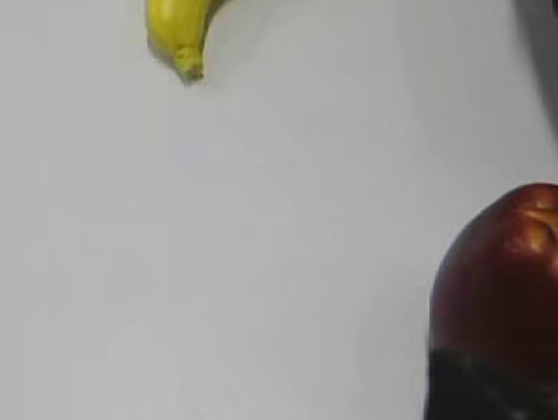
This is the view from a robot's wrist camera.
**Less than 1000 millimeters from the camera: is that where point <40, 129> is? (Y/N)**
Y

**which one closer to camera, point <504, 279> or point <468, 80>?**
Point <504, 279> is closest.

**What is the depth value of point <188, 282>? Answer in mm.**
Roughly 395 millimeters from the viewpoint.

